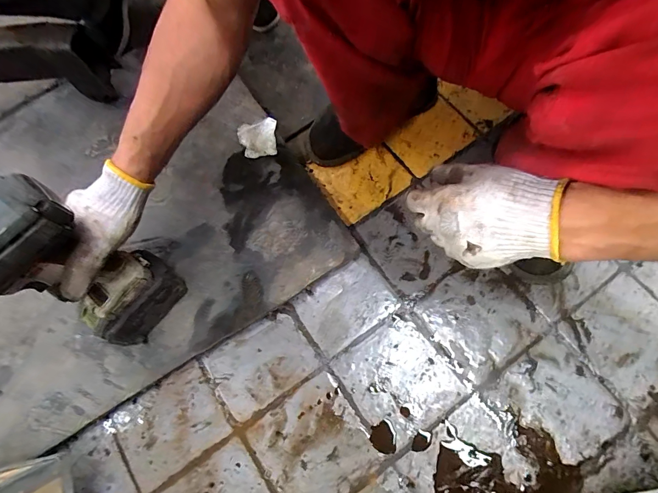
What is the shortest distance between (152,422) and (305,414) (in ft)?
0.745

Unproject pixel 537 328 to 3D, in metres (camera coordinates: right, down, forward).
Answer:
(0.314, 0.123, 0.516)

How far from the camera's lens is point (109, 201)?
15.16 inches

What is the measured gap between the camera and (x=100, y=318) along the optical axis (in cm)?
44.5

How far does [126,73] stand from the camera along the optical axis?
72.8 centimetres

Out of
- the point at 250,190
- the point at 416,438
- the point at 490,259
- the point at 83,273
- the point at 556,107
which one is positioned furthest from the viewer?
the point at 250,190

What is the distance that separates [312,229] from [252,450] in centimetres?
33.7

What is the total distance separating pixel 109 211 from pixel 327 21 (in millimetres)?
302

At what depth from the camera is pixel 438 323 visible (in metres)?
0.526

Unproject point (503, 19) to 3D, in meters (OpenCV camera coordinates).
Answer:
(0.196, -0.255, 0.384)

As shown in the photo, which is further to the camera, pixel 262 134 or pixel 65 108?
pixel 65 108

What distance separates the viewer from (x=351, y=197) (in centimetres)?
59.9

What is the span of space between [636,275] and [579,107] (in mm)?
442

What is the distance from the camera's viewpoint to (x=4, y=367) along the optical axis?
1.740 feet

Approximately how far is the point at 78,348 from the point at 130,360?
9.2 centimetres

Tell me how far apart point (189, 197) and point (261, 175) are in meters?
0.139

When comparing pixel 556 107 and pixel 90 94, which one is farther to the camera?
pixel 90 94

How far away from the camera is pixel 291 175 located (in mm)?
606

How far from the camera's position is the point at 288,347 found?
523 mm

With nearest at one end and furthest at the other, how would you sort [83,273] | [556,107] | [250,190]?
[556,107] → [83,273] → [250,190]

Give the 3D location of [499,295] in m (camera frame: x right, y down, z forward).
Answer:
(0.266, 0.077, 0.533)

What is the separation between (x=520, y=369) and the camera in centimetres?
50.1

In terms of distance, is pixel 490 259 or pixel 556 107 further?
pixel 490 259
